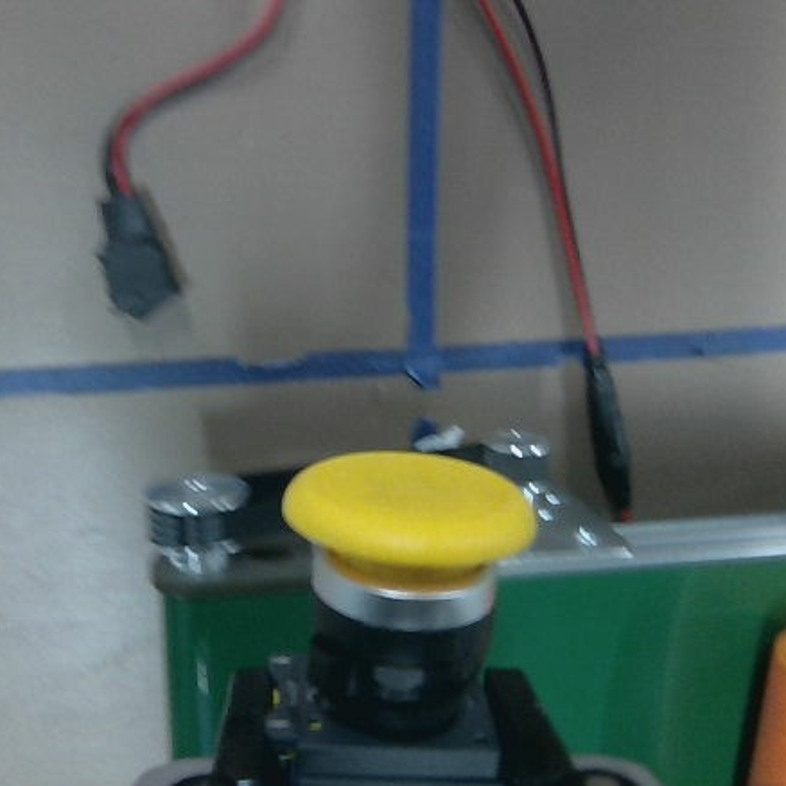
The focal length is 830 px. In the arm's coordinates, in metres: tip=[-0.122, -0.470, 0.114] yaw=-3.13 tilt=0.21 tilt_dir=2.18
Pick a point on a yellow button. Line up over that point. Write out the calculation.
Yellow button: at (404, 515)
Spot straight below the gripper: (305, 483)
Gap right in the picture ≈ 0.000 m
Gap up in the picture ≈ 0.051 m (measured in the arm's xy plane; from this camera angle, the point appears below the landing spot)
Picture right, in the arm's axes = (cos(yaw), sin(yaw)) = (cos(-3.13), sin(-3.13)) = (-1.000, -0.012)
Picture up, in the arm's axes = (-sin(yaw), cos(yaw)) = (0.012, -1.000)
Move = gap right × picture right + gap up × picture up = 0.000 × (-1.000, -0.012) + 0.051 × (0.012, -1.000) = (0.001, -0.051) m
Goal = tip + move = (-0.122, -0.470) + (0.001, -0.051) = (-0.121, -0.521) m
Length of the move = √(0.001² + (-0.051)²) = 0.051 m
Lined up to begin with (within 0.02 m)? 0.051 ≥ 0.02, so no
